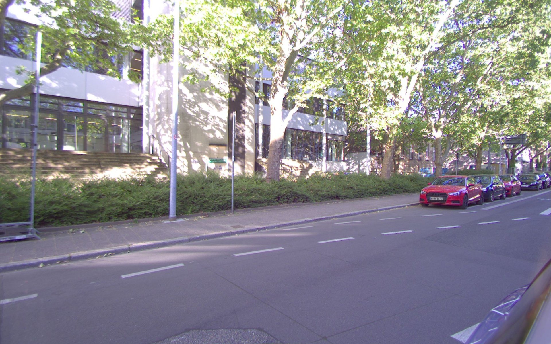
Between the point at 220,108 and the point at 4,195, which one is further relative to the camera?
the point at 220,108

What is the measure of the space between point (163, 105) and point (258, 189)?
365 inches

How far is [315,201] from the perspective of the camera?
39.4 ft

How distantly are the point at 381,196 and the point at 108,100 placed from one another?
58.0 ft

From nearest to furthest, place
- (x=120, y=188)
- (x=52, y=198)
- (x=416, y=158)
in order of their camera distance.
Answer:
(x=52, y=198)
(x=120, y=188)
(x=416, y=158)

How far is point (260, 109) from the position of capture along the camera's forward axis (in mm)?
21419

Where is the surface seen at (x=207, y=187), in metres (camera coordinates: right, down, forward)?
(-2.19, 0.62, 9.75)

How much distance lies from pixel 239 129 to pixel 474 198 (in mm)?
13494

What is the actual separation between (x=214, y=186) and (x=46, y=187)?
4.62 metres

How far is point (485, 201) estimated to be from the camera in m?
14.8

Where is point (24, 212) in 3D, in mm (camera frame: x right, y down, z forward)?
(-5367, 912, 6178)

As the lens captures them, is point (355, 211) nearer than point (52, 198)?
No

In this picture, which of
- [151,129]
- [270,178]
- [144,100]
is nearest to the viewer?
[270,178]

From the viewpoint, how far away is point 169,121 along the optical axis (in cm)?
1648

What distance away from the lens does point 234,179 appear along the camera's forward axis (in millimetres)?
11465

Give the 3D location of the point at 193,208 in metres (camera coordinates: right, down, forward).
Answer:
(-2.39, 1.18, 8.72)

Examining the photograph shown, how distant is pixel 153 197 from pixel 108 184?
1.31 meters

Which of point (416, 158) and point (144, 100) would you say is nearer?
point (144, 100)

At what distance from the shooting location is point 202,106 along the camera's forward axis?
57.2 ft

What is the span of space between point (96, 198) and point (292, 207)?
20.5 ft

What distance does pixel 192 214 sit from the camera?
8540 mm

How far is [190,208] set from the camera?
28.3ft

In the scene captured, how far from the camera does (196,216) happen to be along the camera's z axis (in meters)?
8.50
